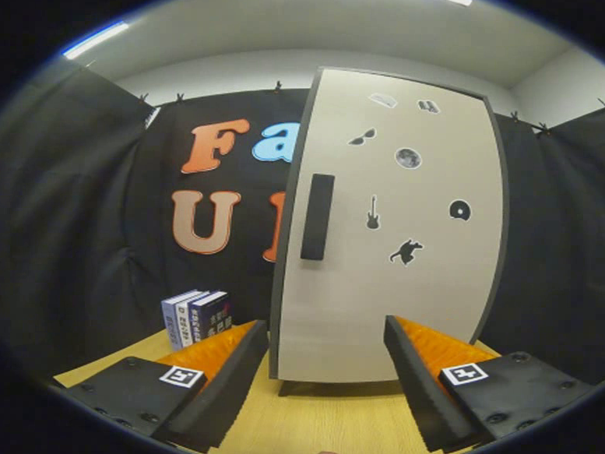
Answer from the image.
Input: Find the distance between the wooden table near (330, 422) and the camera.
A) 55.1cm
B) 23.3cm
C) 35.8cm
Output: C
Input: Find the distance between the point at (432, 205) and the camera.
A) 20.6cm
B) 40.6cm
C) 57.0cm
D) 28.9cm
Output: B
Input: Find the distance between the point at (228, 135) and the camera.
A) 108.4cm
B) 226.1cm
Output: A
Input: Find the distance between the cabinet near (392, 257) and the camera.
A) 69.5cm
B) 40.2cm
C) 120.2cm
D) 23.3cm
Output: B
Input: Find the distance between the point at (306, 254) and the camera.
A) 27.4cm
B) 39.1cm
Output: B
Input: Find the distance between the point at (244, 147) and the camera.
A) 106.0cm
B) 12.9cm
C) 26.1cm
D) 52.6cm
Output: A
